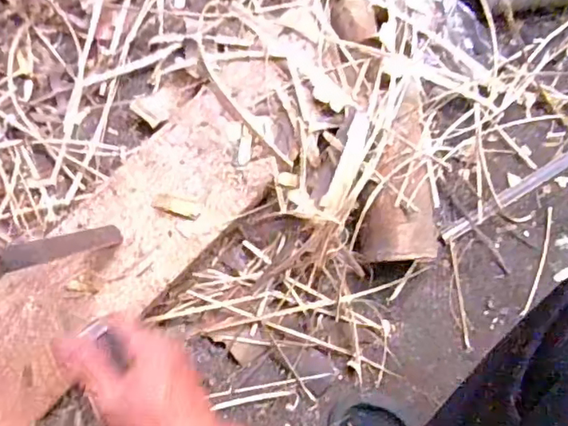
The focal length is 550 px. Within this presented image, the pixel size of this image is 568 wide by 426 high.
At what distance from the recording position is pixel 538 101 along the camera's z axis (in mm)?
662

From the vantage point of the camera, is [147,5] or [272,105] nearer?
[272,105]

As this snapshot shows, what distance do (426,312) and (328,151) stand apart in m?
0.22

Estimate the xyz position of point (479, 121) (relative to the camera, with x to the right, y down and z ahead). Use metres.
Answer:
(0.232, -0.107, 0.643)

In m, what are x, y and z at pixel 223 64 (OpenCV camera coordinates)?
(-0.060, -0.152, 0.587)

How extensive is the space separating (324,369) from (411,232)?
18.6 centimetres

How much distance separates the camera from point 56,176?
1.975 feet

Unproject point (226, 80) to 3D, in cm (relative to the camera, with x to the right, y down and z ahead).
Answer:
(-5.7, -13.4, 58.5)

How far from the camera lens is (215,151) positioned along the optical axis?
57.7cm

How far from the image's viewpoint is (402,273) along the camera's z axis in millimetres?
622

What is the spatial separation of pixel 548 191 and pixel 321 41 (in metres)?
0.33

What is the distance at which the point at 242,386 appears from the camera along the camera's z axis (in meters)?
0.60

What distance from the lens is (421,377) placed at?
611mm

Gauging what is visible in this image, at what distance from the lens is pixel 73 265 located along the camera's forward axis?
1.831 feet

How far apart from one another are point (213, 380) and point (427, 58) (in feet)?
1.44

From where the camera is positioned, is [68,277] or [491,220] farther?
[491,220]

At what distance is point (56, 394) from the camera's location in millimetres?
561

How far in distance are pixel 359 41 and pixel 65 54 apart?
32.5cm

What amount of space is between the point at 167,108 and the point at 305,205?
0.19 m

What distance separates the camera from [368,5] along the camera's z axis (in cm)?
60.1
